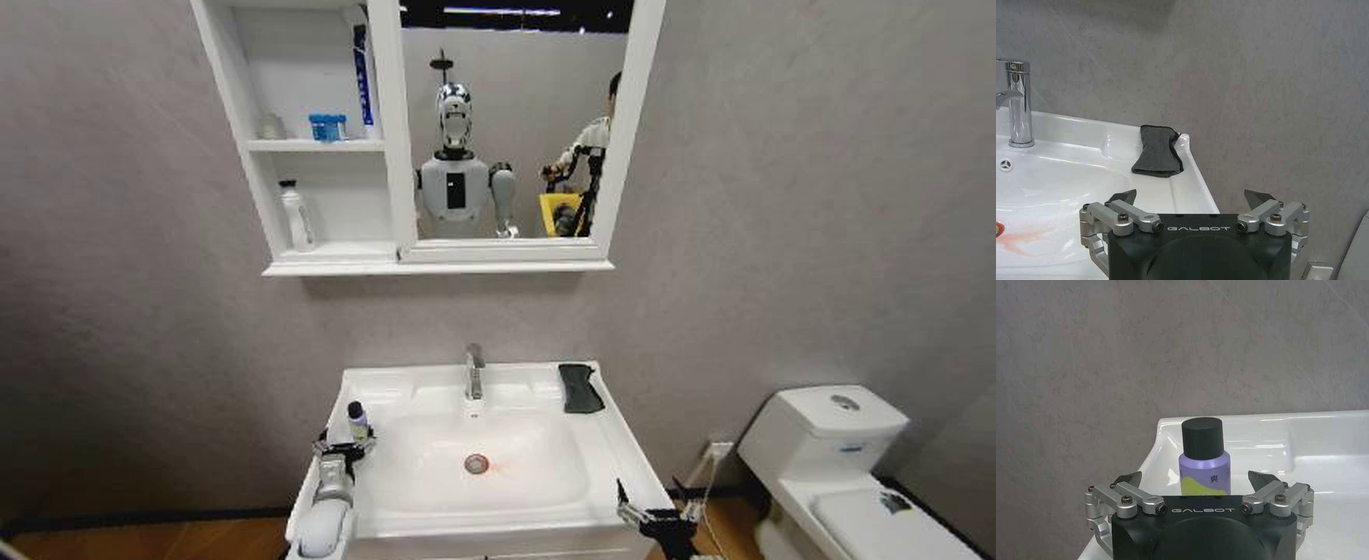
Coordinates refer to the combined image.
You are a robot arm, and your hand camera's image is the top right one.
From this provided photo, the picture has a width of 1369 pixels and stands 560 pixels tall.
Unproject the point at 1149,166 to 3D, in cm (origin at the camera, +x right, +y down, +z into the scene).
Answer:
(-6.4, 5.3, 48.2)

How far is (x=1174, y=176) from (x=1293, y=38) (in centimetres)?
47.3

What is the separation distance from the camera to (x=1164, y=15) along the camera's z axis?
0.538 m

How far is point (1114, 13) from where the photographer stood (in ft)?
1.722

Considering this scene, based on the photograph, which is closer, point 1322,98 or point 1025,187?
point 1025,187

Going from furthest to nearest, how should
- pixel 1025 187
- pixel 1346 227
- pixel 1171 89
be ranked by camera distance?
pixel 1346 227 > pixel 1171 89 > pixel 1025 187

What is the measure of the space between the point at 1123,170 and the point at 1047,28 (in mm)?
369

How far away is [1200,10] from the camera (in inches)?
21.42

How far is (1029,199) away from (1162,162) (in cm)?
27.7

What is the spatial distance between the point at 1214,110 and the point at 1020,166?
0.474 m

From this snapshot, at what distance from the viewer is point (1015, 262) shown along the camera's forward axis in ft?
1.199

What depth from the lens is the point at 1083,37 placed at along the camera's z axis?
532 millimetres

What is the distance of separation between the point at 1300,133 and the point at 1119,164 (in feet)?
1.698

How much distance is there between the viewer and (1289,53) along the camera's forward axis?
0.598 metres

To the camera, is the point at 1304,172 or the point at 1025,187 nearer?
the point at 1025,187

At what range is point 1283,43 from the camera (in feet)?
1.934

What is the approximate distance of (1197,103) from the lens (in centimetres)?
60.9

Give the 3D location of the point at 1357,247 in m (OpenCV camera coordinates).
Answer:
(0.610, 0.362, 0.769)

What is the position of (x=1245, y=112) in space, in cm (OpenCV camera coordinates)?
(18.2, -8.1, 63.1)

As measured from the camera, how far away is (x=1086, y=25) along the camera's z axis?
1.724 feet

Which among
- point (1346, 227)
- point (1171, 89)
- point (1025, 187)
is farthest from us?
point (1346, 227)

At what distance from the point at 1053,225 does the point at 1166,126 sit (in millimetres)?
319

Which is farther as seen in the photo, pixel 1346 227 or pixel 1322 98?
pixel 1346 227
